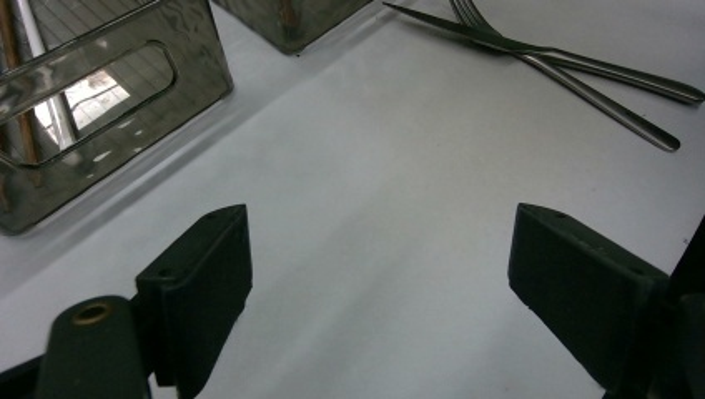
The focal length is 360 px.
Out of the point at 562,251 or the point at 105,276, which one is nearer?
the point at 562,251

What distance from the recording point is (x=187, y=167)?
0.695 ft

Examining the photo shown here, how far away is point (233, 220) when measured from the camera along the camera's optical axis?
0.283 feet

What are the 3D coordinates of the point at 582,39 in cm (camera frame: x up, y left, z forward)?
(12.4, -17.8, 27.6)

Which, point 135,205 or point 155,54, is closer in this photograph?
point 135,205

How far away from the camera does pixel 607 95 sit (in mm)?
252

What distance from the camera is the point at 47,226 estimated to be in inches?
7.52

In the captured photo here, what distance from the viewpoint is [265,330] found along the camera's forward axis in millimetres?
175

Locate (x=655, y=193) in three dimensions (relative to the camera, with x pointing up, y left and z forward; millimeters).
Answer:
(4, -186, 219)

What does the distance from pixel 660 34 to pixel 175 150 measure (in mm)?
370

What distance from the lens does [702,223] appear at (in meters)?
0.211

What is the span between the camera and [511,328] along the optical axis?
18.0cm

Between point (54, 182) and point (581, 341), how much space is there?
0.229 m

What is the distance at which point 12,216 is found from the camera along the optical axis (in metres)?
0.177

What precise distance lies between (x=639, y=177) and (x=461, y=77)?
129 millimetres

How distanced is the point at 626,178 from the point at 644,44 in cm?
13.3

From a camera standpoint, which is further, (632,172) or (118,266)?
(632,172)

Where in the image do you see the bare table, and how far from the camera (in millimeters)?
(399,150), 224 millimeters
